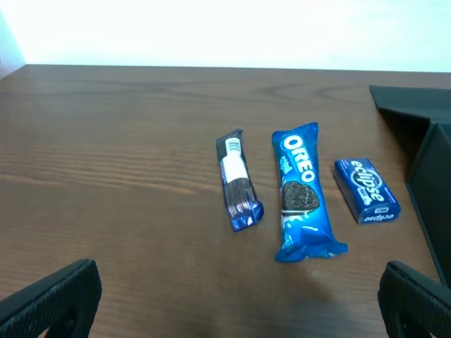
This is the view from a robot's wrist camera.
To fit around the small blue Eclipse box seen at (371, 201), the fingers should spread 4.1 cm.
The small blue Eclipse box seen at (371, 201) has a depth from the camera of 28.8 cm.
